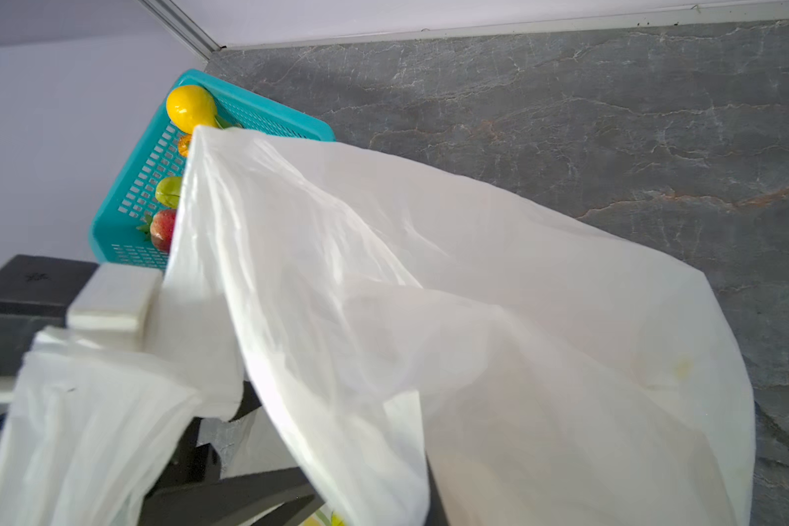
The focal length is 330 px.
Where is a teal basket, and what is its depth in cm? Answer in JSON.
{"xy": [120, 245], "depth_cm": 46.4}
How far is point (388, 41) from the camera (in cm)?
45.9
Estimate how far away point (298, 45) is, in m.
0.561
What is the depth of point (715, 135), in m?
0.263
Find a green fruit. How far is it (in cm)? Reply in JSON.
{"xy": [169, 187], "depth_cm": 45.0}
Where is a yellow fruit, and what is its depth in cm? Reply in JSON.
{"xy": [192, 108], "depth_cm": 43.0}
